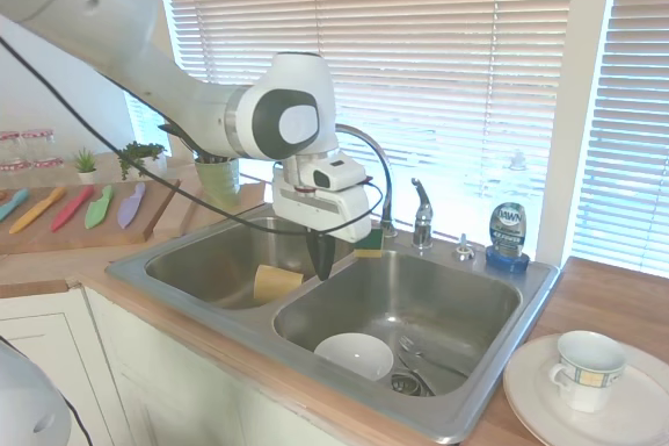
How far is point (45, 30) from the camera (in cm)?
36.0
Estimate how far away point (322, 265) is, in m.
0.74
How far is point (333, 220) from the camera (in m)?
0.66
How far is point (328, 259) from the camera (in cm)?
73.8
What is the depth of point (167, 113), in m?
0.56
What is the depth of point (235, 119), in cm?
54.0
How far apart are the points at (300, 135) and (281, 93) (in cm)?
5.4
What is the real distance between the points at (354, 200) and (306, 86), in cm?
16.0
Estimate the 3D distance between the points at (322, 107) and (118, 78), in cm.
24.1
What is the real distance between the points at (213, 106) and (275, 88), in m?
0.08
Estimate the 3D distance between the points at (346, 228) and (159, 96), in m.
0.28
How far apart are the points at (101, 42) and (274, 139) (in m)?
0.20
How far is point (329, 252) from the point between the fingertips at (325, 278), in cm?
5.4
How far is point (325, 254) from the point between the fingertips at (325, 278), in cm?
5.4
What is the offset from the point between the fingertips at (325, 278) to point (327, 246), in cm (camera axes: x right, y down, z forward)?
0.8, -5.3, -4.1
